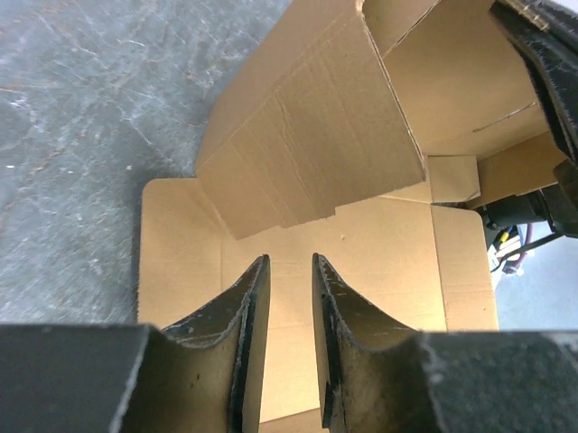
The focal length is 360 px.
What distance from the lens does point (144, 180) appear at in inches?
9.41

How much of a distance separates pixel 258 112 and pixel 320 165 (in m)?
0.041

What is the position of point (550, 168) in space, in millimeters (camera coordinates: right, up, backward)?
(262, 50, -358)

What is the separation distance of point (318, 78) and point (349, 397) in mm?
121

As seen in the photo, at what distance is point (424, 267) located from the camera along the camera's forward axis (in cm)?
37.4

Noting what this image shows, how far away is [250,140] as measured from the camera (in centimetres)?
19.3

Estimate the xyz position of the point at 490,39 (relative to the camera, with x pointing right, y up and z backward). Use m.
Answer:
(0.120, 0.109, -0.213)

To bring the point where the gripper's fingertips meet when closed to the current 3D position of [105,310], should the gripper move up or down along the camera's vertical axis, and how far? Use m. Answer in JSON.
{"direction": "down", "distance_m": 0.039}

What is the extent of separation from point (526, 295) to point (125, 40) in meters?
0.549

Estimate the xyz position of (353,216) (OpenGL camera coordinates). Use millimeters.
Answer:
(56, 1, -334)

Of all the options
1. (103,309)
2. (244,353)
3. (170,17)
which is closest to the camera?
(244,353)

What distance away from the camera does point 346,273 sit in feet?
1.047

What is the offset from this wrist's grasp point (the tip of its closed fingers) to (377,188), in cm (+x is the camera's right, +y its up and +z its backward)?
(3.8, 3.1, -0.6)

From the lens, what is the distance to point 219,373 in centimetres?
6.2

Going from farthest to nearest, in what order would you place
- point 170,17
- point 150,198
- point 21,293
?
point 170,17, point 150,198, point 21,293

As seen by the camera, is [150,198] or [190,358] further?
[150,198]

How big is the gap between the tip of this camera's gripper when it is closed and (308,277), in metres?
0.152

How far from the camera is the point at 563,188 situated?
0.541 ft

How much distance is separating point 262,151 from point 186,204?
87 mm

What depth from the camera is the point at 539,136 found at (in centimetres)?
37.3

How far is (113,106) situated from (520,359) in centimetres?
26.2

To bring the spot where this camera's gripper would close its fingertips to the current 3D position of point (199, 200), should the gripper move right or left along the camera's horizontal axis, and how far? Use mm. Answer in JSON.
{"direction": "left", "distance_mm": 67}

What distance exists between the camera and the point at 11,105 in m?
0.205

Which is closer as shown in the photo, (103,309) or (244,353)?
(244,353)

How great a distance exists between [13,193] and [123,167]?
0.199ft

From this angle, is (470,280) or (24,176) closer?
(24,176)

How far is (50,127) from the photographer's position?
0.700ft
